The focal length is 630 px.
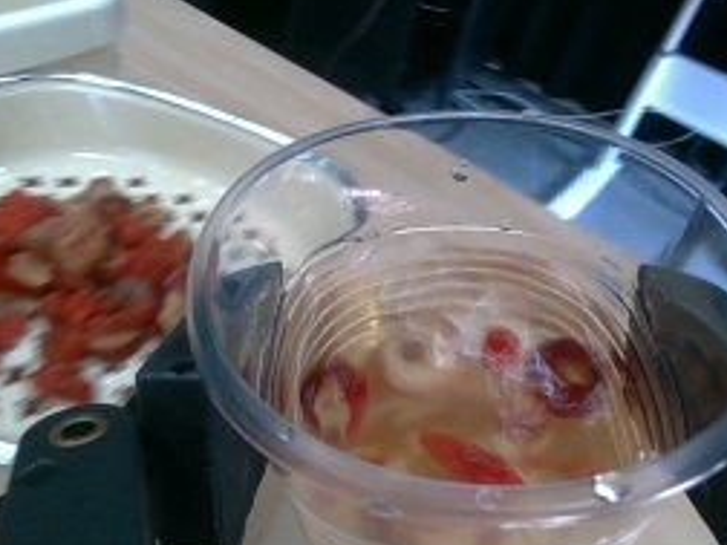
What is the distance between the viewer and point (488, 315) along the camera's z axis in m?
0.137

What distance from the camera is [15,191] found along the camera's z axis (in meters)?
0.202

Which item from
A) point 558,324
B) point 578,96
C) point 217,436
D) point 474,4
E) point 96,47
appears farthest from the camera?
point 578,96

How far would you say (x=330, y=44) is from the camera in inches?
63.31

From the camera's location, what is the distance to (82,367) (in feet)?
0.550

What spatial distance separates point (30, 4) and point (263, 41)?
1.399 meters

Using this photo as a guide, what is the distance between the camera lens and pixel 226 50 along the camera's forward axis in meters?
0.558

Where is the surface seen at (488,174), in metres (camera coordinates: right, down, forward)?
(0.025, -0.019, 0.122)

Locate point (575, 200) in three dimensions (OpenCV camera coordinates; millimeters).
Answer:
(40, -14, 117)

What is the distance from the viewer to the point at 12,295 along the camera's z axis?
0.573 ft

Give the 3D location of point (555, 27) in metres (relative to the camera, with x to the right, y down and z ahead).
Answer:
(0.634, -0.808, 2.044)

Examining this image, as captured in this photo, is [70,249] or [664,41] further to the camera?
[664,41]

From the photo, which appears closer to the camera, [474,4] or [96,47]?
[96,47]

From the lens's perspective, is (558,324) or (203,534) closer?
(203,534)

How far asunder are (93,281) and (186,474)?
4.58 inches

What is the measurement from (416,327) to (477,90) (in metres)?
2.082

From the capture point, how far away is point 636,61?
1.939 meters

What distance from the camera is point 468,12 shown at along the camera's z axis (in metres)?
1.505

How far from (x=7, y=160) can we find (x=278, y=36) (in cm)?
144.4

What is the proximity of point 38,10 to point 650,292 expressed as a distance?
215mm

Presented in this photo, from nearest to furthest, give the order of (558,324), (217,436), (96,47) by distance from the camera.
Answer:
1. (217,436)
2. (558,324)
3. (96,47)

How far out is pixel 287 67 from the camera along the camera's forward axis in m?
0.560

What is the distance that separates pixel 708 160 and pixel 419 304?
2.095 m
